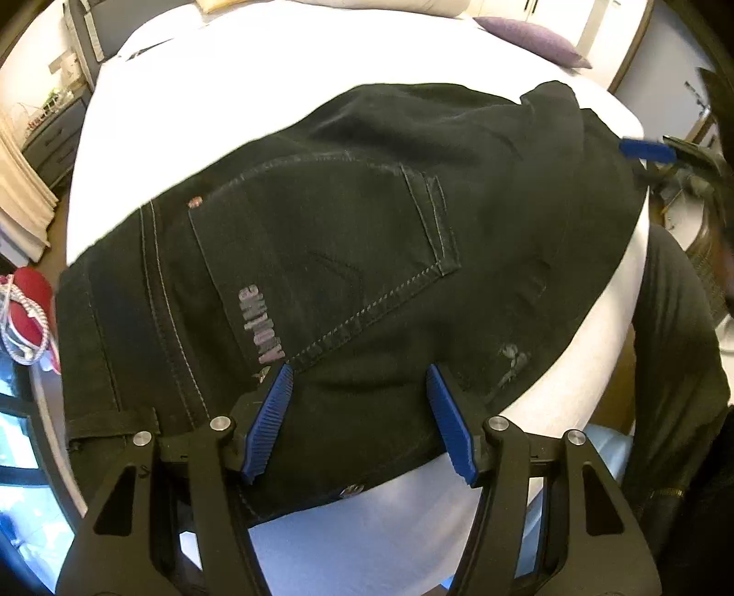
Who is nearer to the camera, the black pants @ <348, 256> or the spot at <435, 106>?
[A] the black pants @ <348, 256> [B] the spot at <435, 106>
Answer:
A
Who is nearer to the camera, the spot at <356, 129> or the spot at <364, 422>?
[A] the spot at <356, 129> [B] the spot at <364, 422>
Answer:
B
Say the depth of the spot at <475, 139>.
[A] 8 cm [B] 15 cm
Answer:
B
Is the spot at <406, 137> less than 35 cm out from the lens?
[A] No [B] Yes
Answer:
B
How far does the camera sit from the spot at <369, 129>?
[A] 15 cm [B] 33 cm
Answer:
A
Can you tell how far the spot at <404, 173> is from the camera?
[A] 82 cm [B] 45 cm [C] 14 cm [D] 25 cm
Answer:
C
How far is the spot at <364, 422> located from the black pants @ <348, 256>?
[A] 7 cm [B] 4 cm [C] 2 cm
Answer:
A
